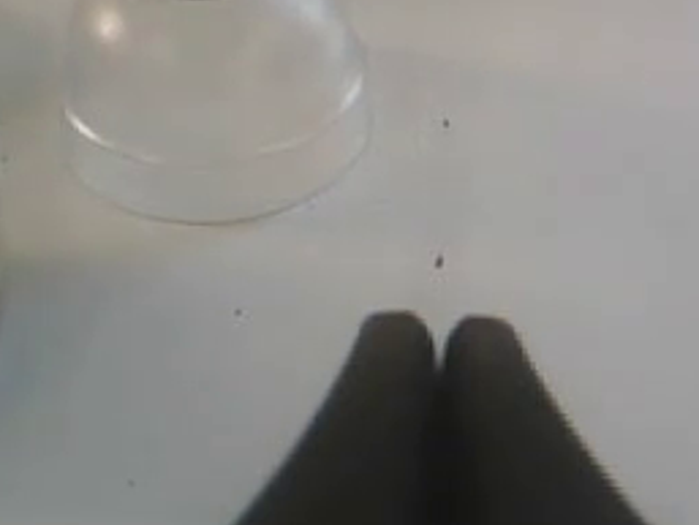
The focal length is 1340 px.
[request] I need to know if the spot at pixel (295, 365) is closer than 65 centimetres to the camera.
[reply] Yes.
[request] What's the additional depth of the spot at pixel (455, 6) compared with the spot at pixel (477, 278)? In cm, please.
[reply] That's about 9.6 centimetres.
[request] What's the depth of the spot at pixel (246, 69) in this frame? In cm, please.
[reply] 34.9 centimetres, roughly.
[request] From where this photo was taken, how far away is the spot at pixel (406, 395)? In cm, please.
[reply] I'd say 10.3 centimetres.
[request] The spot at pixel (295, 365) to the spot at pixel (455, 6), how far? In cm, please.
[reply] Roughly 16.7 centimetres.
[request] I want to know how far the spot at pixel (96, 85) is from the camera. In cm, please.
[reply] Its depth is about 36.6 centimetres.
